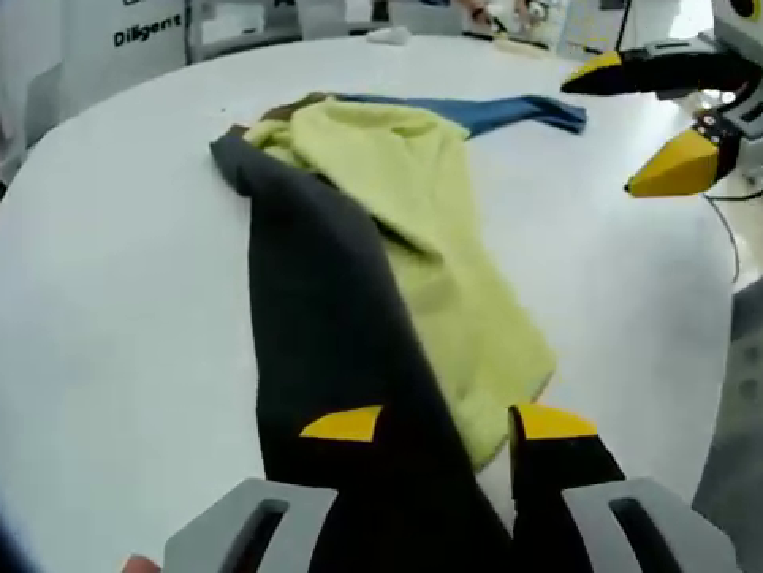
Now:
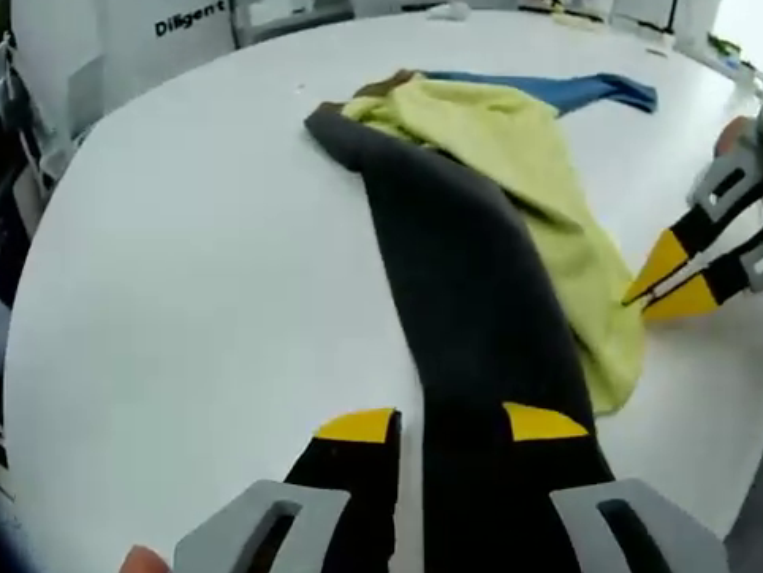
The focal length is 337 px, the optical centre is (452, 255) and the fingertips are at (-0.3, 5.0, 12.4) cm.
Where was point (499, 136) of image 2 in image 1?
[389, 160]
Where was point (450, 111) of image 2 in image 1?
[348, 134]
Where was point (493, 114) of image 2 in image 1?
[392, 137]
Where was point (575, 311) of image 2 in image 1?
[430, 347]
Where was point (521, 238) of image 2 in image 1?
[377, 267]
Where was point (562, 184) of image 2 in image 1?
[448, 209]
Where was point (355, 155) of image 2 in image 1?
[240, 180]
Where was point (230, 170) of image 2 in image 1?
[139, 192]
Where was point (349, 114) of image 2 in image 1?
[249, 138]
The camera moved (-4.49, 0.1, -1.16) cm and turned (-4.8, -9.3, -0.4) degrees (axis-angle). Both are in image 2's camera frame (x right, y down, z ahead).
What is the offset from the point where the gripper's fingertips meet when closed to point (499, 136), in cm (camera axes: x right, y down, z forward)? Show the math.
Same point in image 1: (389, 160)
Lens distortion: too large to triangulate
Estimated depth ≈ 26.2 cm
Right of the camera ≈ 3.9 cm
Down from the camera ≈ -9.7 cm
Offset = (right, down, depth) − fingertips = (3.9, -9.7, 26.2) − (-0.3, 5.0, 12.4) = (4.2, -14.7, 13.8) cm
Is that point where the fingertips would close? no
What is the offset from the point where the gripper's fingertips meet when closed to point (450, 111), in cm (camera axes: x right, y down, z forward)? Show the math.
Same point in image 1: (348, 134)
Lens distortion: too large to triangulate
Estimated depth ≈ 28.4 cm
Right of the camera ≈ -0.2 cm
Down from the camera ≈ -12.9 cm
Offset = (right, down, depth) − fingertips = (-0.2, -12.9, 28.4) − (-0.3, 5.0, 12.4) = (0.1, -17.9, 16.0) cm
Is that point where the fingertips would close? no
